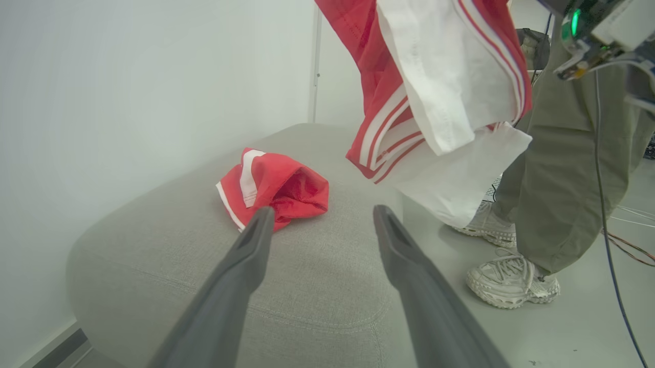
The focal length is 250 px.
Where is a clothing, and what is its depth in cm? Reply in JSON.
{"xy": [435, 50], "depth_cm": 18.2}
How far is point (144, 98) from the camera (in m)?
0.60
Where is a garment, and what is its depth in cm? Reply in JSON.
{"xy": [269, 180], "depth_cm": 37.1}
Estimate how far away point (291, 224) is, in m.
0.41
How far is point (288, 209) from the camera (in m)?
0.39
